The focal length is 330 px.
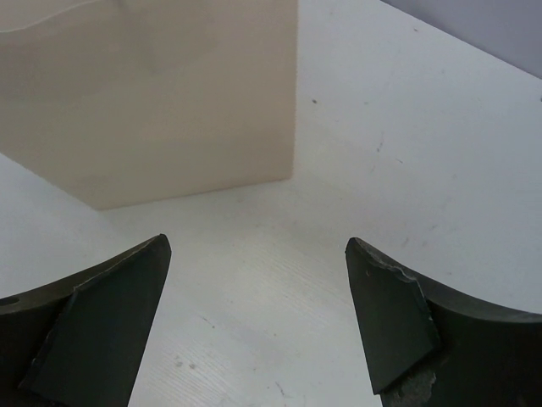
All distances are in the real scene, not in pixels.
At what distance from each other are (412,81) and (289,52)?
13.24 inches

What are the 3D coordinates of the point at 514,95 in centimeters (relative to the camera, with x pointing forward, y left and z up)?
(47.7, -35.4, 16.5)

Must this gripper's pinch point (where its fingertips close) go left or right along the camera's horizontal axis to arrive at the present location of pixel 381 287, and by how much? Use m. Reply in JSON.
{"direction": "right", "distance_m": 0.041}

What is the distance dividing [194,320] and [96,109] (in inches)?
10.12

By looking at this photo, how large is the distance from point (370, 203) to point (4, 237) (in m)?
0.47

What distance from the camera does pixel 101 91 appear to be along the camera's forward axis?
0.729 ft

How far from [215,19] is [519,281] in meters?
0.45

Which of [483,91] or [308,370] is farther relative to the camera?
[483,91]

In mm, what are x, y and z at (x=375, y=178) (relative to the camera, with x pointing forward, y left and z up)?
(441, -139, 40)

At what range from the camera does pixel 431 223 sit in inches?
16.70

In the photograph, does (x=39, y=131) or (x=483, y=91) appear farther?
(x=483, y=91)

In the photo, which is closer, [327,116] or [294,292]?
[294,292]

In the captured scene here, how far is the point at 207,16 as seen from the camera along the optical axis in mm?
181

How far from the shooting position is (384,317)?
0.335 ft

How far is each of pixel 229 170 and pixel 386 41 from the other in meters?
0.33

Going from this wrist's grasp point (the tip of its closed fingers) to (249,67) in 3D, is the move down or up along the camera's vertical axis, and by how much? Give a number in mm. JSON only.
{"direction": "up", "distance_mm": 113}

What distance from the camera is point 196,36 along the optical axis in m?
0.19

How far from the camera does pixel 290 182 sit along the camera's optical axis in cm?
43.9

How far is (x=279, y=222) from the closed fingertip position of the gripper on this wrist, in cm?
27.5

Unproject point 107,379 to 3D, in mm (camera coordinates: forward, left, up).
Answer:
(96, 48, -50)

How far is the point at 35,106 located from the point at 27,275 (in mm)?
274

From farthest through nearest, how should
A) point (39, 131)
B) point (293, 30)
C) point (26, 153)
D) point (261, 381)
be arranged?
point (261, 381) > point (26, 153) > point (39, 131) > point (293, 30)

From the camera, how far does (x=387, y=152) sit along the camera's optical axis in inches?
17.80

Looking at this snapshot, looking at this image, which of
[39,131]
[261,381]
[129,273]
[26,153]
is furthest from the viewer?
[261,381]

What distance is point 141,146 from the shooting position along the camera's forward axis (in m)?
0.30

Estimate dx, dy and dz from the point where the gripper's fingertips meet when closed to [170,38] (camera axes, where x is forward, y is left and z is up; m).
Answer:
(0.041, 0.052, 0.115)

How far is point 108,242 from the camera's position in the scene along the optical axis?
0.42 metres
